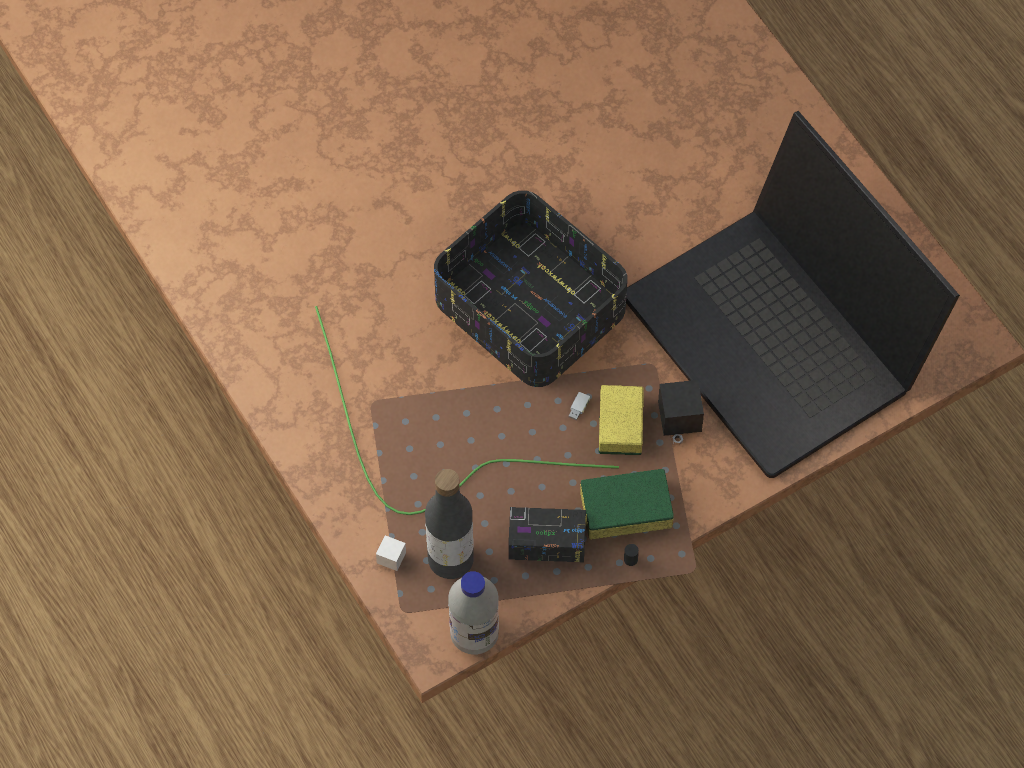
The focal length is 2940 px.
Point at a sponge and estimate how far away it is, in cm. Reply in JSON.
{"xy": [626, 503], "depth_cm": 384.1}
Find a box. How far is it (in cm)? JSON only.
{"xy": [546, 534], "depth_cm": 380.9}
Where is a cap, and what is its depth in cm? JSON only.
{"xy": [631, 554], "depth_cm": 381.1}
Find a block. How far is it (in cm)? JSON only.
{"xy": [391, 553], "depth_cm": 381.3}
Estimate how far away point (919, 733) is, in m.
4.454
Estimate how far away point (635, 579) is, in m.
3.827
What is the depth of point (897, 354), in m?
3.929
